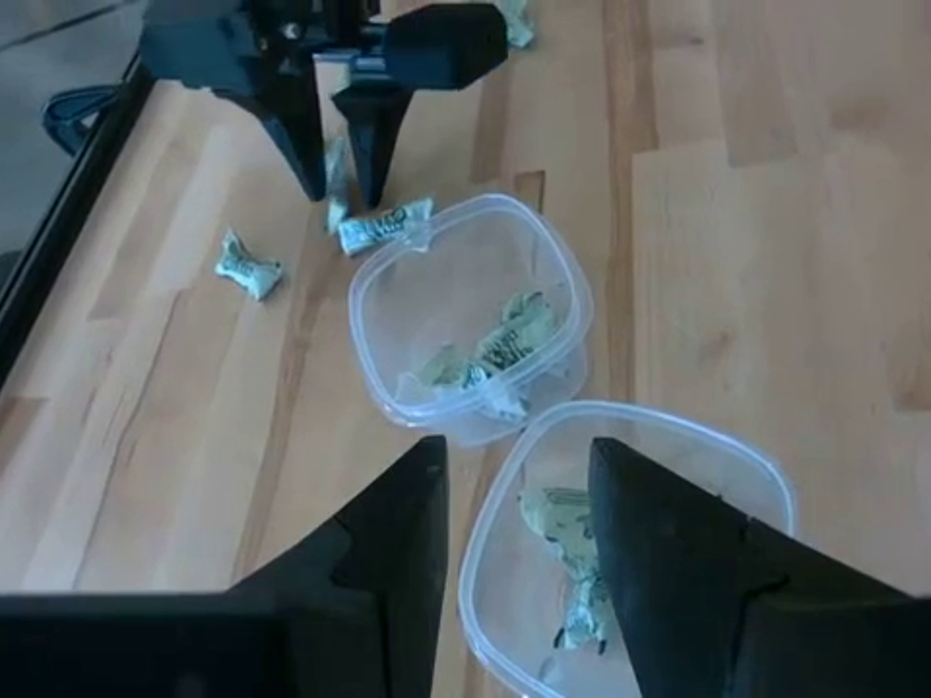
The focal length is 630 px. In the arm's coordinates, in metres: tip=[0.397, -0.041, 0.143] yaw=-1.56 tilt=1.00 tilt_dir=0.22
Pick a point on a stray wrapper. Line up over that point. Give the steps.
Stray wrapper: at (256, 274)
Where the gripper would land: (615, 627)
Error right in the picture ≈ -0.170 m
Error up in the picture ≈ 0.193 m
Picture right, in the arm's axes = (cos(yaw), sin(yaw)) = (cos(-1.56), sin(-1.56)) = (0.011, -1.000)
Picture up, in the arm's axes = (-sin(yaw), cos(yaw)) = (1.000, 0.011)
Move = error right × picture right + error up × picture up = -0.170 × (0.011, -1.000) + 0.193 × (1.000, 0.011) = (0.191, 0.172) m
Target = tip + move = (0.397, -0.041) + (0.191, 0.172) = (0.588, 0.131) m
Distance to move = √(0.191² + 0.172²) = 0.257 m
Lined up already (within 0.02 m)? 0.257 ≥ 0.02, so no
